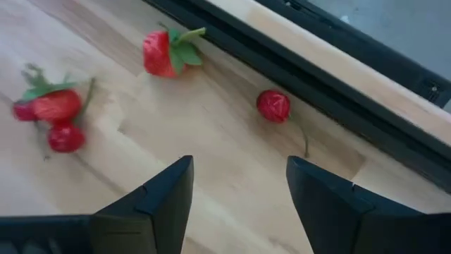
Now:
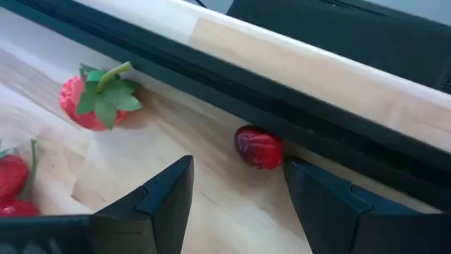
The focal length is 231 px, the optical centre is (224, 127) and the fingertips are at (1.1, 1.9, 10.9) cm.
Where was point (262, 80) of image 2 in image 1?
[297, 58]
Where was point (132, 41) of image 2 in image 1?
[205, 15]
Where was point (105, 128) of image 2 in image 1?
[174, 74]
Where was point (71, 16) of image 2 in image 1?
out of view
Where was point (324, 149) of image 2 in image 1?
[330, 110]
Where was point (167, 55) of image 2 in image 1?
[231, 29]
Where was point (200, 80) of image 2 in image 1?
[252, 50]
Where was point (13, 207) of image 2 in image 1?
[70, 129]
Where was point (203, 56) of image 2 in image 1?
[257, 33]
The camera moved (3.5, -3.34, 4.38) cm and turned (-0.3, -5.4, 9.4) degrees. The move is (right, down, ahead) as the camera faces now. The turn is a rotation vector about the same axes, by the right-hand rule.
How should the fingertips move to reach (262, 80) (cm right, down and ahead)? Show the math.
Same point in image 1: (297, 58)
Lens distortion: small
With the camera's turn undone = (297, 58) rotated by (0.3, 5.4, -9.4) degrees = (309, 41)
Parallax in x = 309 - 262 = 47 px
Pixels from centre = 309 - 224 = 85 px
Depth = (focal length * move right - pixels from centre * move ahead) / parallax = (231 * 3.5 - 85 * 4.38) / 47 = (808.5 - 372.3) / 47 = 436.2 / 47 = 9.3 cm
Right of the camera = (x - centre x) * depth / focal length = (262 - 224) * 9.3 / 231 = 1.5 cm
Down from the camera = (y - centre y) * depth / focal length = (80 - 127) * 9.3 / 231 = -1.9 cm
From the fingertips = (right, down, depth) - fingertips = (1.5, -1.9, 9.3) - (1.1, 1.9, 10.9) = (0.4, -3.8, -1.6) cm
Between the fingers? no
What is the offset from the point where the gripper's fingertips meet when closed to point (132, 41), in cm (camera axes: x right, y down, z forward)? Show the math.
Same point in image 1: (205, 15)
Lens distortion: small
With the camera's turn undone = (205, 15) rotated by (0.3, 5.4, -9.4) degrees = (209, 17)
Parallax in x = 209 - 132 = 77 px
Pixels from centre = 209 - 224 = -15 px
Depth = (focal length * move right - pixels from centre * move ahead) / parallax = (231 * 3.5 - (-15) * 4.38) / 77 = (808.5 - (-65.7)) / 77 = 874.2 / 77 = 11.4 cm
Right of the camera = (x - centre x) * depth / focal length = (132 - 224) * 11.4 / 231 = -4.5 cm
Down from the camera = (y - centre y) * depth / focal length = (41 - 127) * 11.4 / 231 = -4.2 cm
From the fingertips = (right, down, depth) - fingertips = (-4.5, -4.2, 11.4) - (1.1, 1.9, 10.9) = (-5.6, -6.1, 0.5) cm
Between the fingers? no
